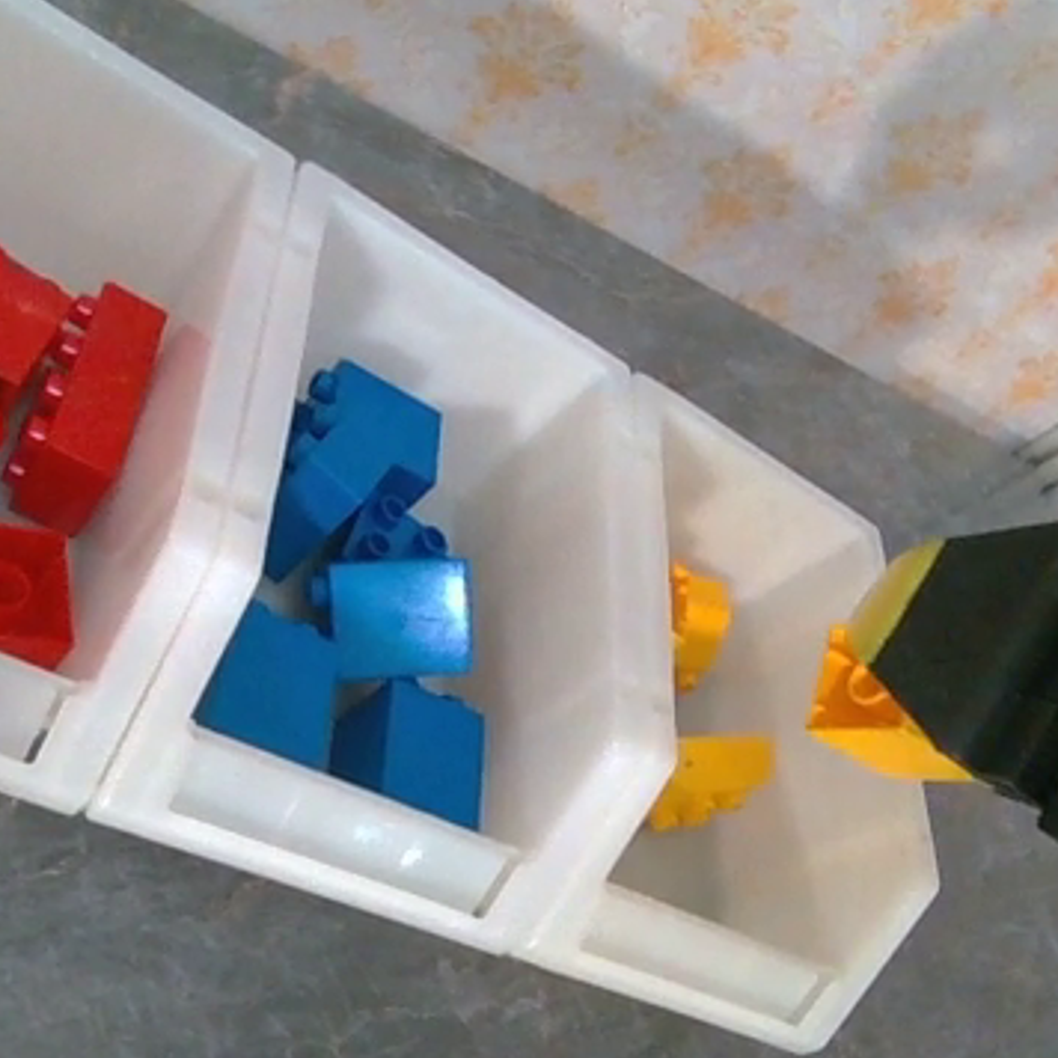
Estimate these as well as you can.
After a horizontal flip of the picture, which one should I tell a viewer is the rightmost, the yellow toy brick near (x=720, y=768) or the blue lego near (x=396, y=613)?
The blue lego
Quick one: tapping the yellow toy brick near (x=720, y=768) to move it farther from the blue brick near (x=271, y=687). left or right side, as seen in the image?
Left
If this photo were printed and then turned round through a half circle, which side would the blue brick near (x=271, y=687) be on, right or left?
Right
